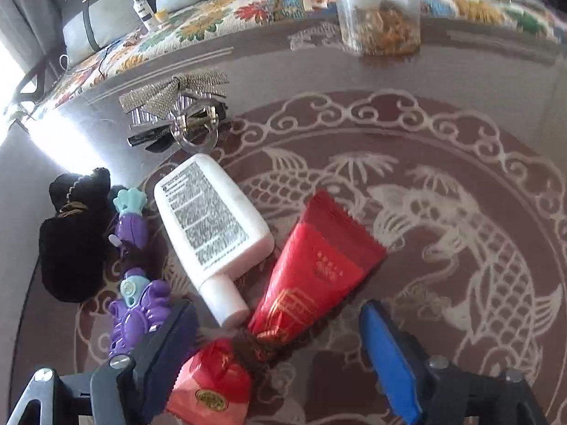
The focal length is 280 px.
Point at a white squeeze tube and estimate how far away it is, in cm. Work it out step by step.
Position in the image: (217, 233)
Edges: (181, 263), (258, 213)
Size in pixels = sqrt((258 - 181)**2 + (263 - 213)**2) = 92 px
True size ~ 4.8 cm
Depth = focal length * true size / size in pixels = 280 * 4.8 / 92 = 14.6 cm
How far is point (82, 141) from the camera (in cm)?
29.6
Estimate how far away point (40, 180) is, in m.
0.211
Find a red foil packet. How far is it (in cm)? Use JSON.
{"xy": [330, 252], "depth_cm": 11.8}
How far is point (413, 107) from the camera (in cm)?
17.1
